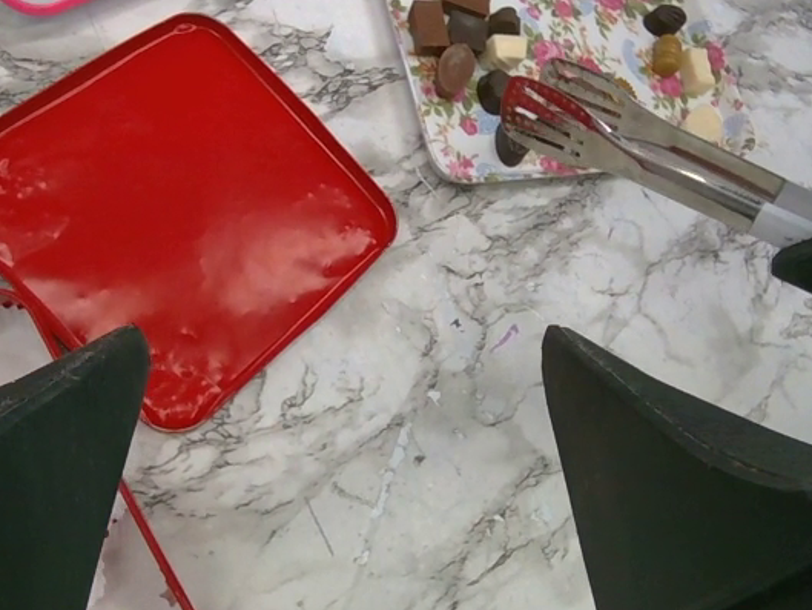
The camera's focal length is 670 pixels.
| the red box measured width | 19cm |
